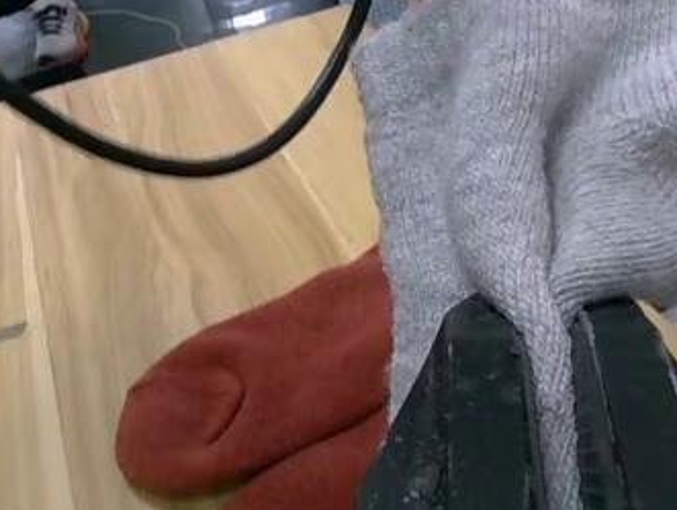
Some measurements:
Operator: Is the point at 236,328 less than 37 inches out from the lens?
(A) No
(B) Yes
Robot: B
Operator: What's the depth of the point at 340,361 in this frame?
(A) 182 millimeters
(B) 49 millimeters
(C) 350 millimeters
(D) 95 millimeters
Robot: C
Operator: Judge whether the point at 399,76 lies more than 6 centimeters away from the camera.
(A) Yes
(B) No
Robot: A
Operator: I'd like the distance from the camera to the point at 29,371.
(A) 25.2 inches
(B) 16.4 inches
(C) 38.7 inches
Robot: B
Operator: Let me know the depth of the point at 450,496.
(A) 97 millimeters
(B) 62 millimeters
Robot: B
